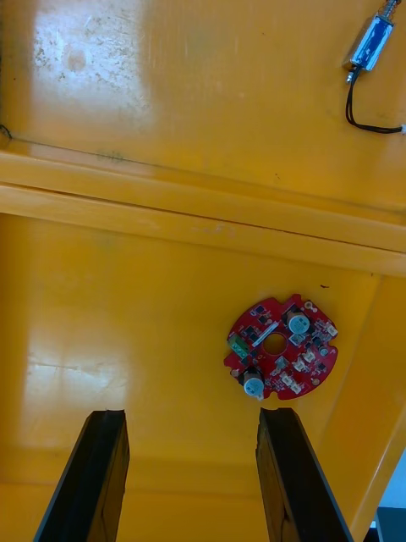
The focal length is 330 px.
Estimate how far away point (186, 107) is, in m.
0.224
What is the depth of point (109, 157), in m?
0.231
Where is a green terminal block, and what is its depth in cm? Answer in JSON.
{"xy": [240, 347], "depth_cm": 26.2}
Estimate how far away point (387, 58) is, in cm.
22.2
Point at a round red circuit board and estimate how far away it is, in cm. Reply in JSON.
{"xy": [306, 354], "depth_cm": 27.4}
